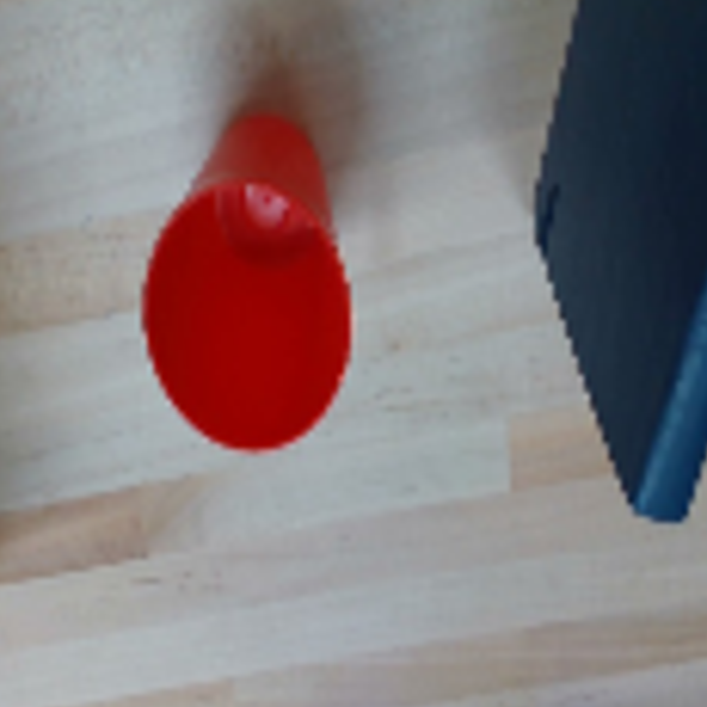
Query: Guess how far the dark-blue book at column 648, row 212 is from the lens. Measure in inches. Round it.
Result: 9 inches.
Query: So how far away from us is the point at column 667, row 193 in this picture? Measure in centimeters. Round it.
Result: 22 centimeters.
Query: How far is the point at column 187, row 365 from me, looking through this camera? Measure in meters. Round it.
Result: 0.28 meters.
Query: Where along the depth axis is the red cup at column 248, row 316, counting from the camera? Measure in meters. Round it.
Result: 0.32 meters.
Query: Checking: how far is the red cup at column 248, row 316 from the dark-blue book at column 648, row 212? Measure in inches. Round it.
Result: 6 inches.
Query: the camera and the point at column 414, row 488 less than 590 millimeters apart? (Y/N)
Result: Y.
